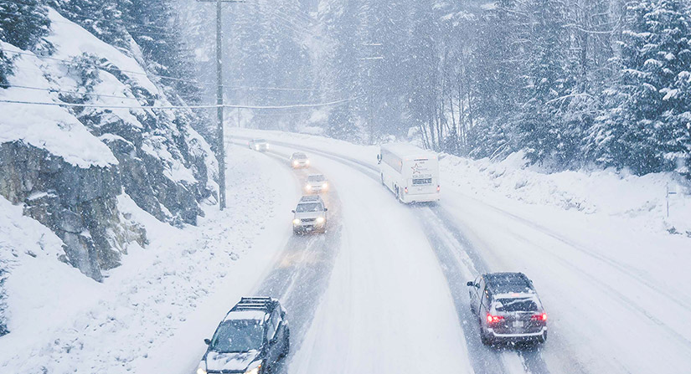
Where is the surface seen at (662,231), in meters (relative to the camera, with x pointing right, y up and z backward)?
(13.38, -1.87, -17.87)

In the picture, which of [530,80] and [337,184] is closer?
[530,80]

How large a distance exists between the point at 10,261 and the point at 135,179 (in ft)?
26.4

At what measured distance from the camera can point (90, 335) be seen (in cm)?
1244

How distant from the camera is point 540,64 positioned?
2904cm

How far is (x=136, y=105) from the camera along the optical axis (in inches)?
876

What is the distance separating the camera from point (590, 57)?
37372 millimetres

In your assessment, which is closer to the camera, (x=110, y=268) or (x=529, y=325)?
(x=529, y=325)

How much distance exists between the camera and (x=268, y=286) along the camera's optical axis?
16.7 meters

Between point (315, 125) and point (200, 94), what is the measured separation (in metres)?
34.1

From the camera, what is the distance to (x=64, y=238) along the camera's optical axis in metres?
16.1

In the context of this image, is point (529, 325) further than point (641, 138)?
No

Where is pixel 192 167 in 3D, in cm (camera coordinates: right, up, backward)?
(-929, 126, -2870)

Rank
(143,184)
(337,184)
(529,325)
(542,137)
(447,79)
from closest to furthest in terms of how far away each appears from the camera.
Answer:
(529,325) → (143,184) → (542,137) → (337,184) → (447,79)

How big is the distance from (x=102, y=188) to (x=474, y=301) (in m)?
14.1

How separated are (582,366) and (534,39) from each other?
94.2 ft

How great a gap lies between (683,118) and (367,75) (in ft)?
156

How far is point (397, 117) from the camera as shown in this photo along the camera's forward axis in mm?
64471

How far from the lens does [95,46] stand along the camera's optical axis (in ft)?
75.1

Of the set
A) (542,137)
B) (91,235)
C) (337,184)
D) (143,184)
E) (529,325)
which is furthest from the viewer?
(337,184)

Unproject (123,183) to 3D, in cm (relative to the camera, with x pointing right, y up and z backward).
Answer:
(-949, 21, -2052)

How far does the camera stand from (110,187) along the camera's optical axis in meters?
18.5

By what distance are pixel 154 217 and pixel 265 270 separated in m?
6.50
